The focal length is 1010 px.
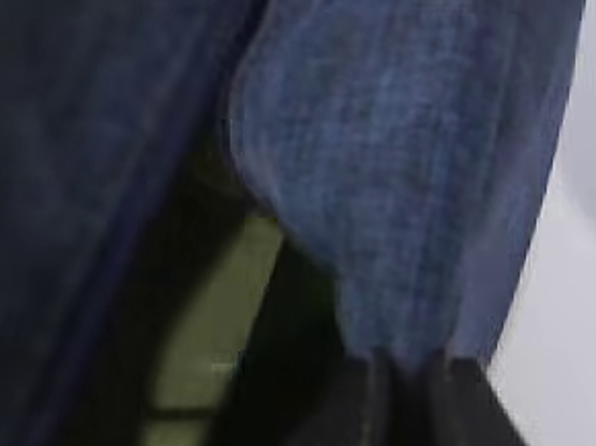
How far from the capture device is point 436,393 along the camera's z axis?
0.342ft

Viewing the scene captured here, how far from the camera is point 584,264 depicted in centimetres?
32.1

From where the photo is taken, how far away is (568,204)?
32.8 centimetres

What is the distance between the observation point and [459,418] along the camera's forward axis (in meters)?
0.098

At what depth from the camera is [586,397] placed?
0.307 metres

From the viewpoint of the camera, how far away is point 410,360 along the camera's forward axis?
12.0 centimetres

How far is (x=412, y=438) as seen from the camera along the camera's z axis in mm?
109

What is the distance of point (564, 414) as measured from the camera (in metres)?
0.307
